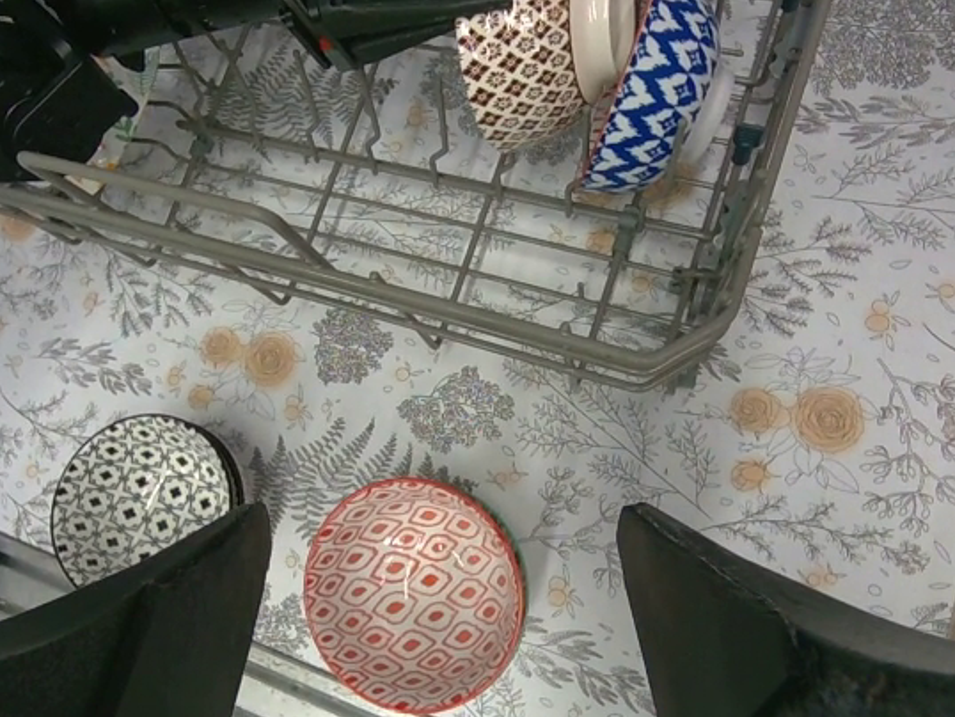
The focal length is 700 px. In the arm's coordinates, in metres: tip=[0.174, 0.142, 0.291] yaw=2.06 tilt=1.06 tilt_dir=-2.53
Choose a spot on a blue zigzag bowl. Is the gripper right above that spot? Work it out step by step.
Blue zigzag bowl: at (671, 71)
Going straight down, the gripper lands at: (547, 537)
Error right in the image ≈ 0.073 m
Error up in the image ≈ 0.210 m
Image right, in the arm's axes = (cos(yaw), sin(yaw)) = (cos(2.06), sin(2.06)) = (-0.470, 0.883)
Image up, in the arm's axes = (-sin(yaw), cos(yaw)) = (-0.883, -0.470)
Move = error right * image right + error up * image up = 0.073 * (-0.470, 0.883) + 0.210 * (-0.883, -0.470) = (-0.220, -0.034) m
New position = tip + move = (0.174, 0.142) + (-0.220, -0.034) = (-0.046, 0.108) m
Length of the move = sqrt((-0.220)^2 + (-0.034)^2) = 0.223 m
Lined up (within 0.02 m)? 0.223 >= 0.02, so no
